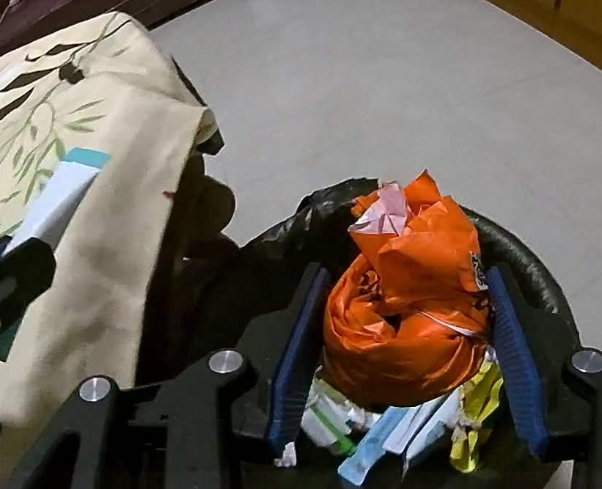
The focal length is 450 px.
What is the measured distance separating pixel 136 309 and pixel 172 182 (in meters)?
0.078

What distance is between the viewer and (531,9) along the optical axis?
1173 millimetres

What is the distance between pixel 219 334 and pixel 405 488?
0.526 ft

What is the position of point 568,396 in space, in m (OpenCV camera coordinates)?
(0.044, 0.028, 0.065)

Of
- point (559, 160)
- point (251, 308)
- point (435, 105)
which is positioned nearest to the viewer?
point (251, 308)

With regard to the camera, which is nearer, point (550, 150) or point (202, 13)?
point (550, 150)

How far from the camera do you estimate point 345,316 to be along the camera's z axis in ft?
0.321

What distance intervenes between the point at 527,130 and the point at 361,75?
51.6 cm

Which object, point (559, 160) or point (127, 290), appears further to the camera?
point (559, 160)

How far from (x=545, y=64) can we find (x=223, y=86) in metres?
0.993

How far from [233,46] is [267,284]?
4.684ft

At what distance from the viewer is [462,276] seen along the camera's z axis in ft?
0.317

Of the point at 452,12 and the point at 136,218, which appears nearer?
the point at 136,218

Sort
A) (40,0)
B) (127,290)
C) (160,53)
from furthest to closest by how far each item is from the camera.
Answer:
(40,0)
(160,53)
(127,290)

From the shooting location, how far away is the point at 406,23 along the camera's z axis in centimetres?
137.9

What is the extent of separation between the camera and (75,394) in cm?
7.7

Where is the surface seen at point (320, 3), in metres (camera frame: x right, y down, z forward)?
(0.045, -0.949, 1.627)

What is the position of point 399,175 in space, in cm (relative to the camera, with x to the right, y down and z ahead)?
(21.7, -15.1, 97.3)

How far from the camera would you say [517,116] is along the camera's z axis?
99.8 centimetres

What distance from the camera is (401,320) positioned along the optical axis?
10.0 centimetres

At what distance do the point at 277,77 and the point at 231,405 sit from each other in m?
1.366

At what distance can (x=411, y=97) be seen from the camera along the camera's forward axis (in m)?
1.132

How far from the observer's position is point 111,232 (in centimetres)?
21.7
